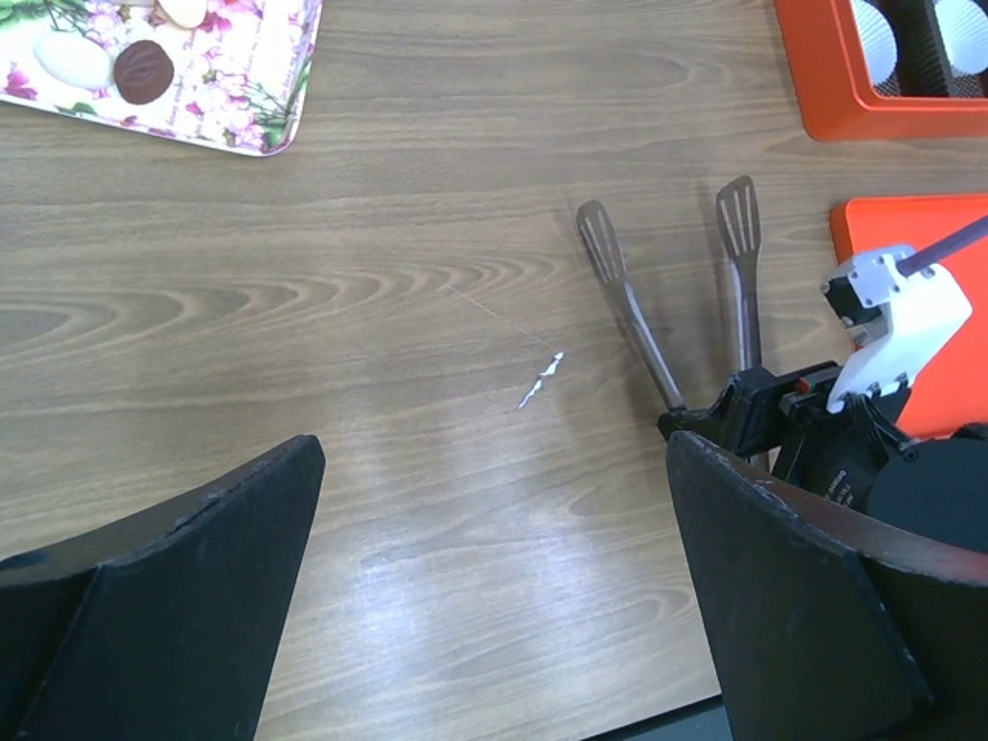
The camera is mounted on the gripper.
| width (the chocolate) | 0.03 m |
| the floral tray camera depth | 0.36 m |
